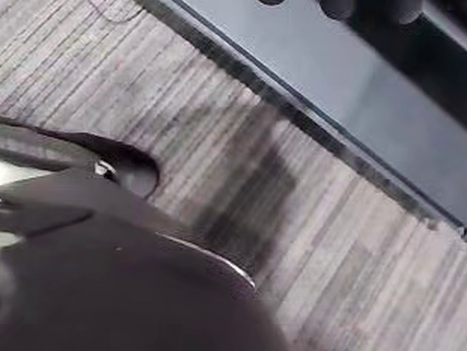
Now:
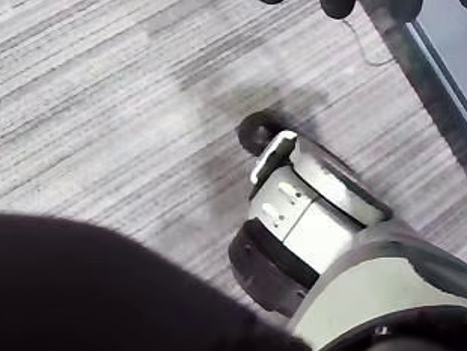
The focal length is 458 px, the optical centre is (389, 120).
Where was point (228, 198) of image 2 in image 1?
out of view
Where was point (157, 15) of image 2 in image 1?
out of view
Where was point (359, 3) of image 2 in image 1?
out of view
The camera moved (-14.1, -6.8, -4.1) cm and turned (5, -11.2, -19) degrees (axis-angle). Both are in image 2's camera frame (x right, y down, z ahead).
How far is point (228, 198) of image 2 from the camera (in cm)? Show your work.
In image 1: out of view, so can't triangulate
Depth ≈ 59.4 cm
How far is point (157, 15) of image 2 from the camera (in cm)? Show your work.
In image 1: out of view, so can't triangulate
Depth ≈ 58.7 cm
